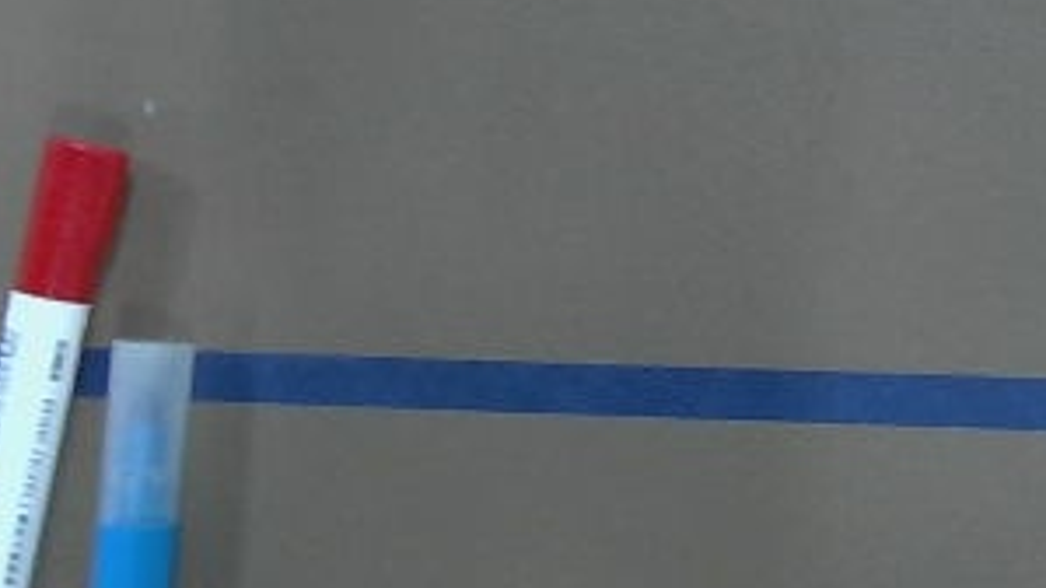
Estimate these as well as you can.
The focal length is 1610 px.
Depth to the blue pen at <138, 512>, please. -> 0.309m.
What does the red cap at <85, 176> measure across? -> 0.016m.
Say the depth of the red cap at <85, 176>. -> 0.313m.
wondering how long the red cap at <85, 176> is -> 0.030m.
